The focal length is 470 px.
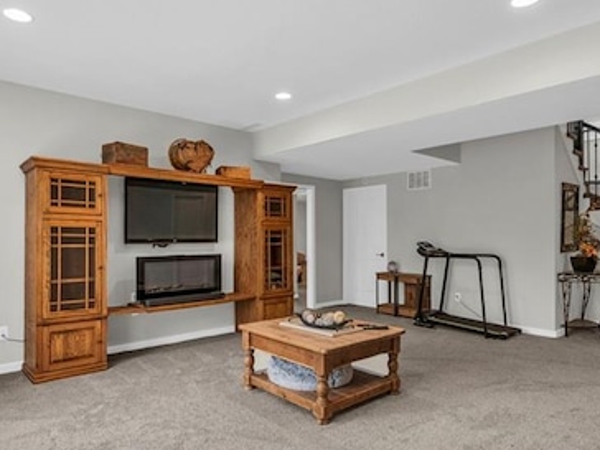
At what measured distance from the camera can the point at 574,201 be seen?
6.03 meters

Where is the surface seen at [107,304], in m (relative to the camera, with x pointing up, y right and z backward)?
(-0.75, -1.83, -4.39)

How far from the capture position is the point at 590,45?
314cm

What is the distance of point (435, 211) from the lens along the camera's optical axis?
684 centimetres

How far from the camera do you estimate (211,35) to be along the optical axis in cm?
319

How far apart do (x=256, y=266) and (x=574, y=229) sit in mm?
3971

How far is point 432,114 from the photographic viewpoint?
4.02m

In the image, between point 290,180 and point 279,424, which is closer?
point 279,424

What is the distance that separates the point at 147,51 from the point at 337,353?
99.4 inches

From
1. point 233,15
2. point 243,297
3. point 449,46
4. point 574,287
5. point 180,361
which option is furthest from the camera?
point 574,287

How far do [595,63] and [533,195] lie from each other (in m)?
2.88

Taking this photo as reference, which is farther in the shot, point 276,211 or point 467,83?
point 276,211

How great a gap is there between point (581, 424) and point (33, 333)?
3990mm

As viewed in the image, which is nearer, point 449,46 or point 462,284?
point 449,46

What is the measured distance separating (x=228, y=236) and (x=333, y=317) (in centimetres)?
235

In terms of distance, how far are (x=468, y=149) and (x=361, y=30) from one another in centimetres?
378

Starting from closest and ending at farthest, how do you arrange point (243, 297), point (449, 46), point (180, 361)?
point (449, 46) → point (180, 361) → point (243, 297)

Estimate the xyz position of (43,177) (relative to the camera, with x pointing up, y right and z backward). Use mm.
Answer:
(386, -2084, -3740)

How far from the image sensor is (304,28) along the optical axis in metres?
3.12

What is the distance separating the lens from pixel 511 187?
235 inches

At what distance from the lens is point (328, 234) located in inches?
310

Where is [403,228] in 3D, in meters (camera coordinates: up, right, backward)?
(-0.06, 1.55, -7.27)

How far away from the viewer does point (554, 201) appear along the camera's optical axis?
561 cm
